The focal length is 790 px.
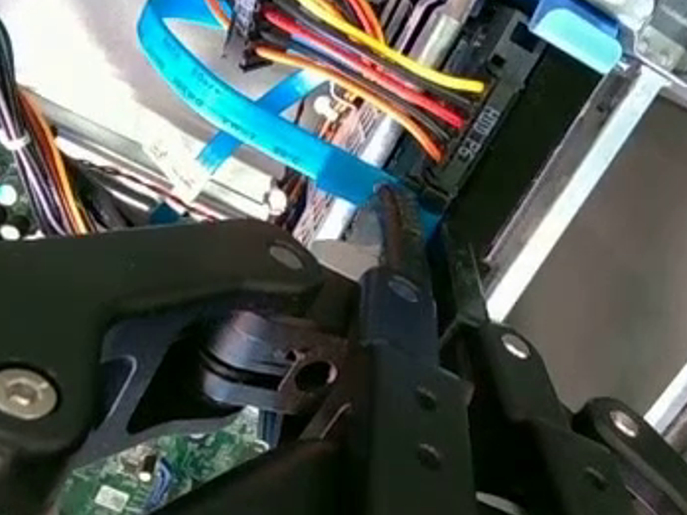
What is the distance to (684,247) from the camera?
21.4 centimetres

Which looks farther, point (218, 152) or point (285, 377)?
point (218, 152)

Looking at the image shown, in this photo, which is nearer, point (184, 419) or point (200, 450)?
point (184, 419)

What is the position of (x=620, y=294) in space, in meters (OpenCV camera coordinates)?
(0.085, 0.012, 0.237)

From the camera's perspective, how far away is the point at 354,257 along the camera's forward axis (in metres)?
0.136

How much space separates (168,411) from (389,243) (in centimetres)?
4.8

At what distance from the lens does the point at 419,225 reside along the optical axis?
0.479 feet

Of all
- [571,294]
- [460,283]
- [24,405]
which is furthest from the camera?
[571,294]

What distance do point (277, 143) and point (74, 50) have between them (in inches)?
6.42

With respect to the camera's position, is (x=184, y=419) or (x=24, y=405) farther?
(x=184, y=419)

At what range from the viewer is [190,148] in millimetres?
256

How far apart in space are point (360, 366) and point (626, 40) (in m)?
0.087

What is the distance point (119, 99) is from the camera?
0.301 m

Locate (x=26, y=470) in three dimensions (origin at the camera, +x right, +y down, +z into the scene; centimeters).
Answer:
(-2.8, 1.9, 6.8)

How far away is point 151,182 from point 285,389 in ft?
0.502

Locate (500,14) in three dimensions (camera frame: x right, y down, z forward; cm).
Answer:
(3.1, -4.8, 15.6)

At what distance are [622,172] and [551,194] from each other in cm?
12.0

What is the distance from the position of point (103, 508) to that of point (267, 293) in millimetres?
287

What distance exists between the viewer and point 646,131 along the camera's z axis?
263 millimetres

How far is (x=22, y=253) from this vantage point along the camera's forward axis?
8.9 cm

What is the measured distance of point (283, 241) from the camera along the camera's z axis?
0.392 feet

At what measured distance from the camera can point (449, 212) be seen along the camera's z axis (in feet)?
0.531

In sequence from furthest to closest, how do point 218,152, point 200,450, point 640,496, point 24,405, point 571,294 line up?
point 200,450 > point 571,294 > point 218,152 > point 640,496 > point 24,405
